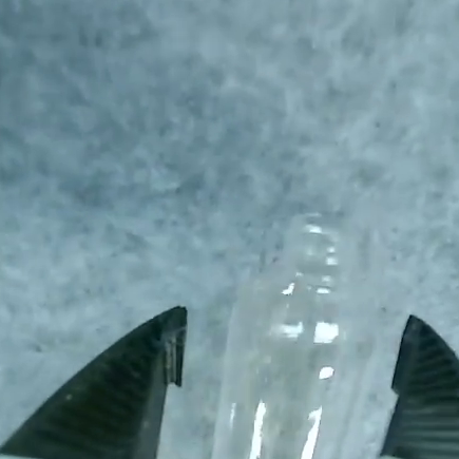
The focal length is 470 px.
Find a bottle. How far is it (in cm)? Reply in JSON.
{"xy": [299, 349], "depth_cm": 15.0}
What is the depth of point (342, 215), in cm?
13.9
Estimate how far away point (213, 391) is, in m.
0.16
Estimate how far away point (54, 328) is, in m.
0.15
